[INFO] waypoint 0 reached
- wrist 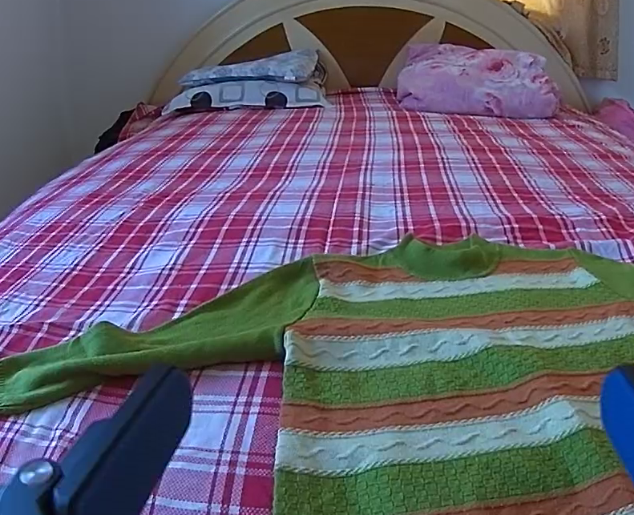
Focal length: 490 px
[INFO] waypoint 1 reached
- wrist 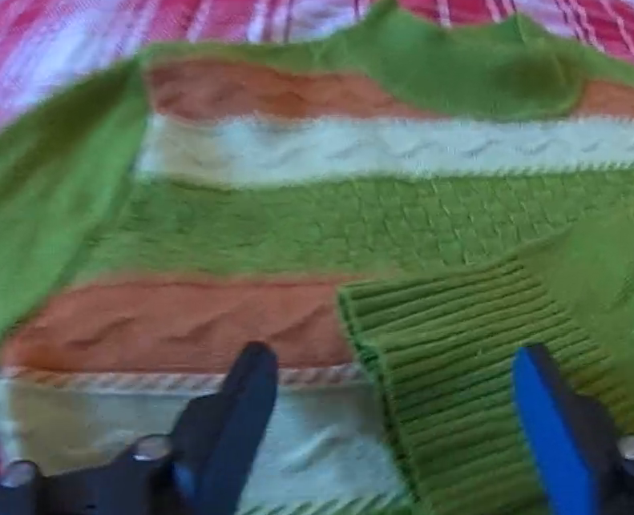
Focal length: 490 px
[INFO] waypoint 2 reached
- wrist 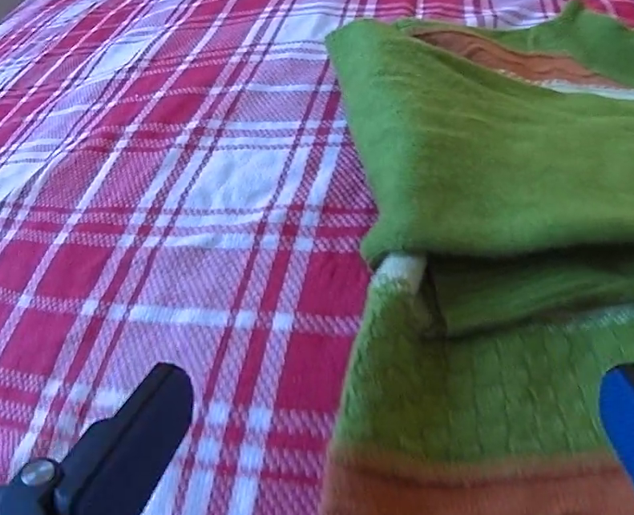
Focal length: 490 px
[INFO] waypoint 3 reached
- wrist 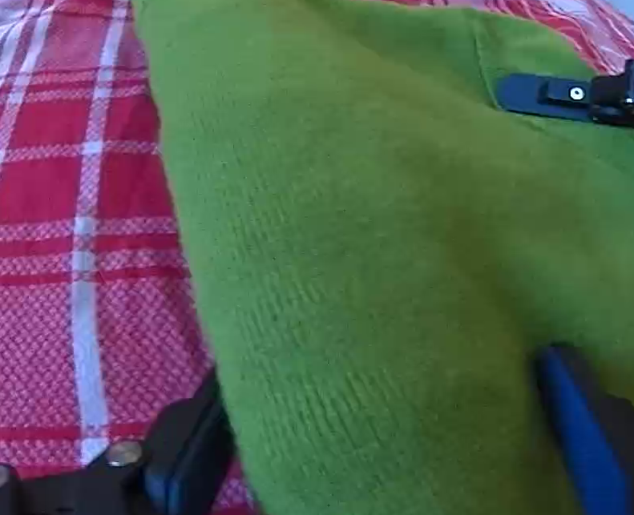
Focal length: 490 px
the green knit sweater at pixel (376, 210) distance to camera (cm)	11
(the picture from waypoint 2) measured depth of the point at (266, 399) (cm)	15
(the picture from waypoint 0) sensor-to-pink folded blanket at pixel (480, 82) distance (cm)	147
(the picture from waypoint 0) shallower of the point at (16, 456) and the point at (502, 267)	point at (16, 456)
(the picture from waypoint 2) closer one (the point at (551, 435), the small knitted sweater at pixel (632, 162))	point at (551, 435)
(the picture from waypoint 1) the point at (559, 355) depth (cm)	12
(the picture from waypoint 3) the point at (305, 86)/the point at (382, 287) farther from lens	point at (305, 86)
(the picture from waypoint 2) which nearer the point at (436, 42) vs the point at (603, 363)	point at (603, 363)
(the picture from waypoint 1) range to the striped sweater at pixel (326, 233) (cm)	17
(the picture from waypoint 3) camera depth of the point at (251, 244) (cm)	11
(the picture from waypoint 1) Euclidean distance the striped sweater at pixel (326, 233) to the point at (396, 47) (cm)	12
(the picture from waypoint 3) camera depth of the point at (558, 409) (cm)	9
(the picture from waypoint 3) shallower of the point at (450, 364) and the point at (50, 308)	point at (450, 364)
